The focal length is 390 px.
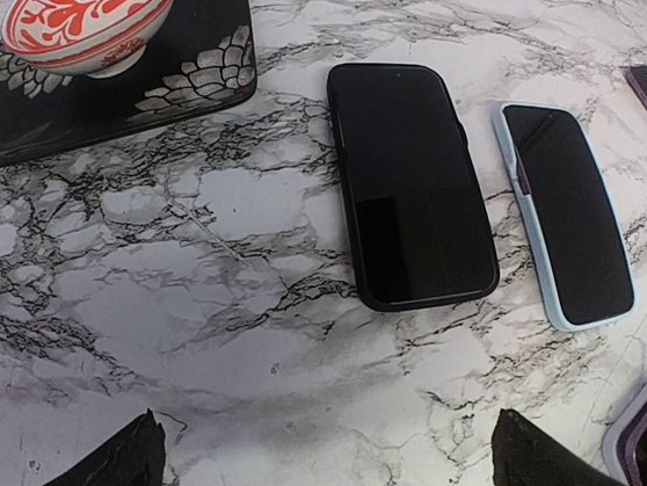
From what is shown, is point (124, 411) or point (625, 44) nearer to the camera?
point (124, 411)

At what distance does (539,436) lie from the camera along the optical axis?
0.241ft

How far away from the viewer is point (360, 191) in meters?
0.197

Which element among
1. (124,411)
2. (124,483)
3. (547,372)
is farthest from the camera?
(547,372)

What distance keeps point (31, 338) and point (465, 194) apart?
248 millimetres

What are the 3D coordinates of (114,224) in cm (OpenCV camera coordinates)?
(-11.3, -1.0, 19.0)

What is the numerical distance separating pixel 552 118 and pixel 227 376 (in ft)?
0.841

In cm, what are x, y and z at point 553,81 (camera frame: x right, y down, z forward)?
(18.7, -13.0, 26.2)

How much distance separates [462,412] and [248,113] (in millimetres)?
202

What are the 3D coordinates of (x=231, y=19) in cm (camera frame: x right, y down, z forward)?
(-6.1, -14.7, 22.4)

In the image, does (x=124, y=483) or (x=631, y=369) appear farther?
(x=631, y=369)

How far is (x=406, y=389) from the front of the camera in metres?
0.177

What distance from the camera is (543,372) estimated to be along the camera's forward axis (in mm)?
185

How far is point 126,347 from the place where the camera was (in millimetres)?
171

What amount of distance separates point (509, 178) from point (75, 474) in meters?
0.249

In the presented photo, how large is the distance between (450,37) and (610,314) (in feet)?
0.743

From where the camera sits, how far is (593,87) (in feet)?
0.882

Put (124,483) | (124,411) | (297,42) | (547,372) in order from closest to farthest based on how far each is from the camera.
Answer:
(124,483), (124,411), (547,372), (297,42)

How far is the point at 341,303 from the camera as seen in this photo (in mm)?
189

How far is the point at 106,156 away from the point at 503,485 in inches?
9.53

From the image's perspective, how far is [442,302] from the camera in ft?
0.608

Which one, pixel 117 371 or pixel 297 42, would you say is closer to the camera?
pixel 117 371

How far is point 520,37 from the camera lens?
0.276 meters
